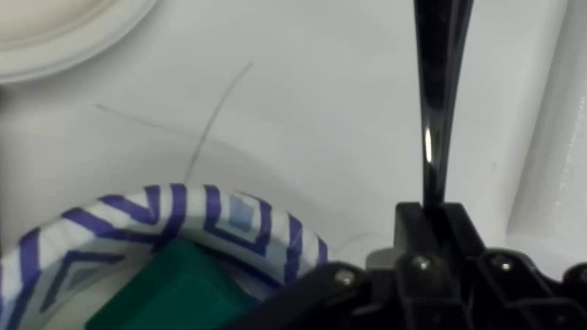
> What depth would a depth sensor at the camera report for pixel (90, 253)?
around 0.17 meters
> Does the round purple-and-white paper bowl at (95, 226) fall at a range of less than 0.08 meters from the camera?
no
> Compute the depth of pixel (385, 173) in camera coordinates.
around 0.26 meters
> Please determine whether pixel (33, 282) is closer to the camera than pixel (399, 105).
yes
